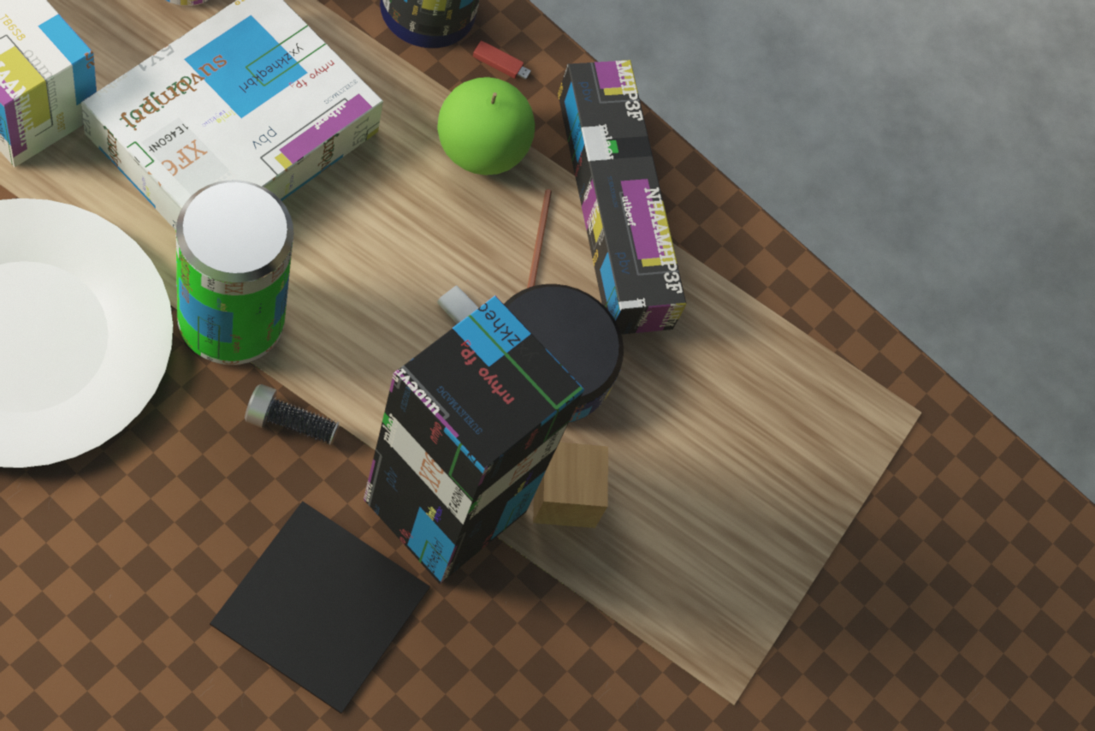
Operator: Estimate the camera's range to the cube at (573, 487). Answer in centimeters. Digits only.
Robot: 112
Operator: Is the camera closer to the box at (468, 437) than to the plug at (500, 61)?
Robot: yes
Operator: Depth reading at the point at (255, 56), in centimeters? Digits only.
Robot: 121
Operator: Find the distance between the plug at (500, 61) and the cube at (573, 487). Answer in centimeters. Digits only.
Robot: 32
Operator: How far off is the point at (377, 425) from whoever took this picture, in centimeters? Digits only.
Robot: 116
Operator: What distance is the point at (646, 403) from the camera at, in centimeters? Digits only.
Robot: 120
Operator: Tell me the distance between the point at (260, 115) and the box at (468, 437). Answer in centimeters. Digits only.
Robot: 33
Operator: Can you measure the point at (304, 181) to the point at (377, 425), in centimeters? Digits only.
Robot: 17
